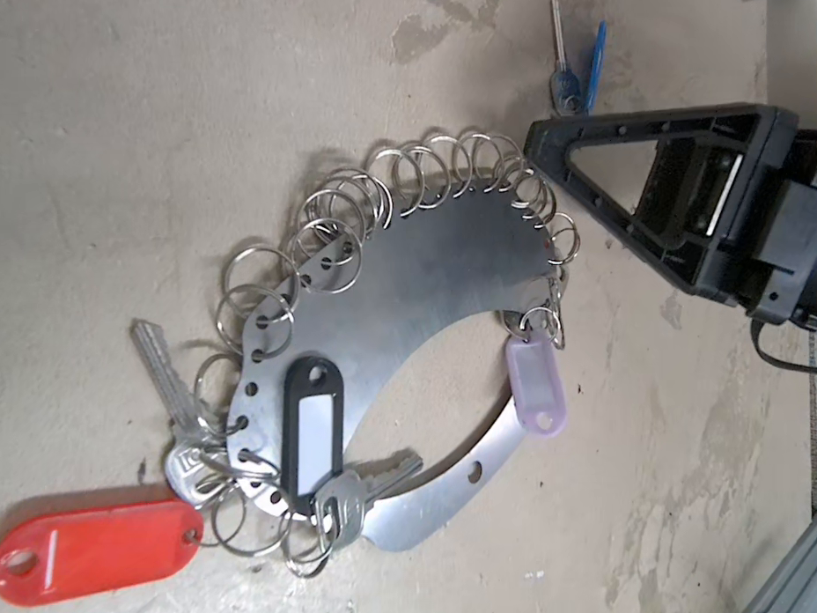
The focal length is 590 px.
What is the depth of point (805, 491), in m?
0.624
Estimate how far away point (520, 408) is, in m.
0.277
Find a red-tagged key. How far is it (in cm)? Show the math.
Location: (88, 551)
Edges: (87, 509), (105, 591)
Size in the image = sqrt((105 - 87)^2 + (591 - 509)^2) = 84 px
Real size ≈ 2.1 cm
Depth = focal length * real size / size in the image = 590 * 2.1 / 84 = 14.8 cm
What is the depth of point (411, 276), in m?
0.232
